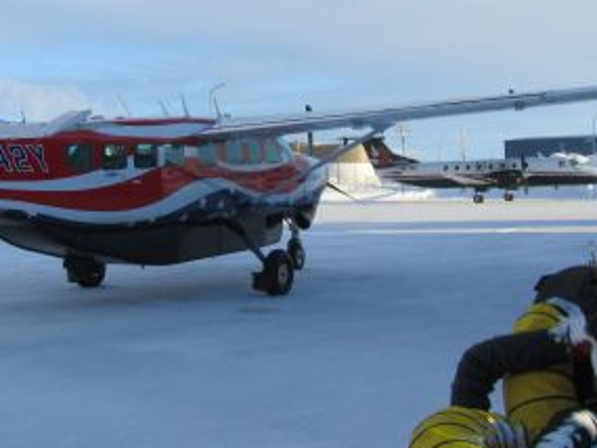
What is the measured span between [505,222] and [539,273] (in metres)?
11.6

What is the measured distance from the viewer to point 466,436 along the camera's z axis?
10.6 feet

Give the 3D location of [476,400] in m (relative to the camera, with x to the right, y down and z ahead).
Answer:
(0.70, 0.70, 3.80)

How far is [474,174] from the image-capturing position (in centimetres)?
4466

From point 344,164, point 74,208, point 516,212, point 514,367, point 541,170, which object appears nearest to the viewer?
point 514,367

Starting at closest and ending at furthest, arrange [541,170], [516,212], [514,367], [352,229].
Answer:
[514,367] < [352,229] < [516,212] < [541,170]

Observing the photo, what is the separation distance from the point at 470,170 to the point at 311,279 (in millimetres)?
32998

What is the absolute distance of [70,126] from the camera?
9931mm

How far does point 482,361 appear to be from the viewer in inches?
147

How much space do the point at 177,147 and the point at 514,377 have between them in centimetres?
778

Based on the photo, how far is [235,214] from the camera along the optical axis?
38.9ft

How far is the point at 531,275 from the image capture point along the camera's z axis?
1285 centimetres

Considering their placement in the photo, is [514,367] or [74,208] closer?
[514,367]

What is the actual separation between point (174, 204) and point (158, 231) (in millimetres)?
389

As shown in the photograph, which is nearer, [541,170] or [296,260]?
[296,260]

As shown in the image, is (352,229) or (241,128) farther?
(352,229)

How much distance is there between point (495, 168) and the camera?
44.4m

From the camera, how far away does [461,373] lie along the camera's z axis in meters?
3.78

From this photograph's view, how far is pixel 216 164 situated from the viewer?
11.6 meters

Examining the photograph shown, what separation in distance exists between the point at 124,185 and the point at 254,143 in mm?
2257

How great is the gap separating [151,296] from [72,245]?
152 centimetres

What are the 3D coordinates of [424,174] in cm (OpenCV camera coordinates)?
(613, -249, 4554)

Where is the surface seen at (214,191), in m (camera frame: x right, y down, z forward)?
(-1.07, -0.42, 11.51)
